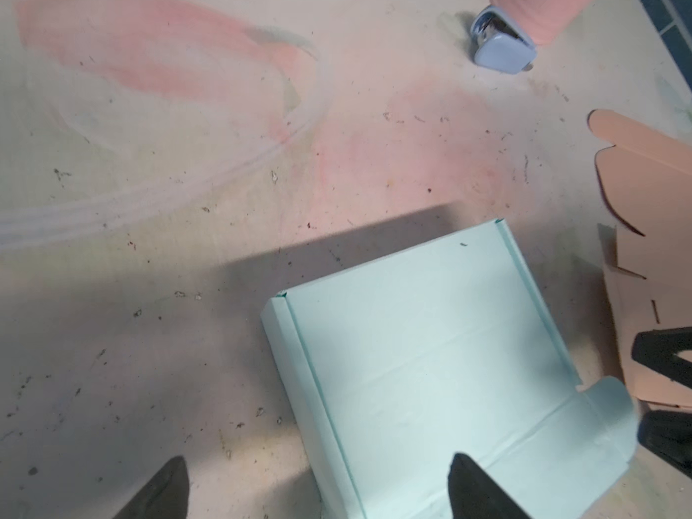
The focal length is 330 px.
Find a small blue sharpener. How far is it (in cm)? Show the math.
Pixel: (505, 53)
Endpoints: (474, 21), (523, 70)
Span in the image = √((523 − 474)² + (70 − 21)²) = 69 px
True span ≈ 6.4 cm
Depth = focal length × true span / span in the image = 330 × 6.4 / 69 = 30.6 cm
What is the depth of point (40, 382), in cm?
14.8
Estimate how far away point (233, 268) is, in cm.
18.8
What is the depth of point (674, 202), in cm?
35.7
